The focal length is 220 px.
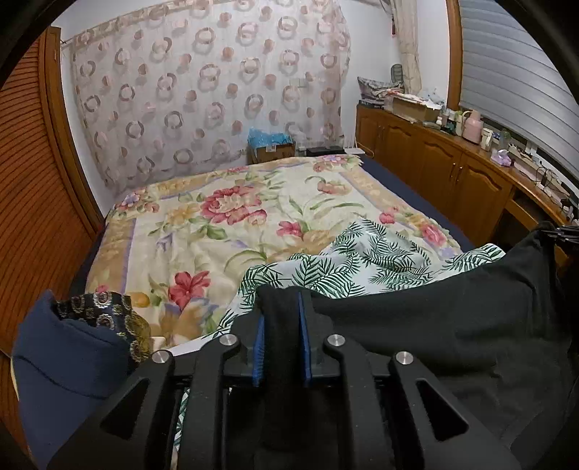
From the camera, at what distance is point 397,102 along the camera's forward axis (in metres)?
1.296

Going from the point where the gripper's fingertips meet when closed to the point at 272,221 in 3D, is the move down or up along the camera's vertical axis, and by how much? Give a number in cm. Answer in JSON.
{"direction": "up", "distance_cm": 11.7}

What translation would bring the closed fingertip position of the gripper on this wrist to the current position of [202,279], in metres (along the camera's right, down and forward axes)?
(-0.230, 0.063, 0.470)

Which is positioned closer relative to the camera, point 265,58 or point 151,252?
point 151,252

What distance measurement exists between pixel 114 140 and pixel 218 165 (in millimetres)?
936

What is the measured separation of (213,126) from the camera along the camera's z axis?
1.513 m

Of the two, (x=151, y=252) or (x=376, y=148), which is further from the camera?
(x=376, y=148)

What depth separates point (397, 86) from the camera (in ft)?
4.809

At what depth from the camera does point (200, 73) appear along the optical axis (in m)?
1.212

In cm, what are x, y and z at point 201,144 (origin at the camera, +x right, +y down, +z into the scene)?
(-65.7, -79.0, 157.5)

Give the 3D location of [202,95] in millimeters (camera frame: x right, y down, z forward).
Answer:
(-605, -1113, 1331)

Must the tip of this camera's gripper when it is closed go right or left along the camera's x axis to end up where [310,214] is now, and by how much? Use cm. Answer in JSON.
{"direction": "right", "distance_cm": 9.8}

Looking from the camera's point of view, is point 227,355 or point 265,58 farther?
point 265,58

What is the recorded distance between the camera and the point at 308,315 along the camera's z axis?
9.8cm

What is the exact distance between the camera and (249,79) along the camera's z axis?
53.50 inches

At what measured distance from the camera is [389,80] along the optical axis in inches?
62.46

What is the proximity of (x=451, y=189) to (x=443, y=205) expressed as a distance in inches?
5.18

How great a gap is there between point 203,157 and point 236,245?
1278mm

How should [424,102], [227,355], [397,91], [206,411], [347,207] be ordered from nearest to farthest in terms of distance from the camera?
1. [206,411]
2. [227,355]
3. [347,207]
4. [424,102]
5. [397,91]

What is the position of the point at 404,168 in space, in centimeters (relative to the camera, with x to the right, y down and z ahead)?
(91.8, -58.1, 147.1)

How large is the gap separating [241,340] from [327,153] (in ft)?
6.093

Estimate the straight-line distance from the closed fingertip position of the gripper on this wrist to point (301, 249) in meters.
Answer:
0.562

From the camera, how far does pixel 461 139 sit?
41.86 inches

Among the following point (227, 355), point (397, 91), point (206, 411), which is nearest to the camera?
point (206, 411)

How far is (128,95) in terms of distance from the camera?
1096 mm

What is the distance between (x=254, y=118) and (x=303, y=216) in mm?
1209

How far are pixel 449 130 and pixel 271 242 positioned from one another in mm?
1547
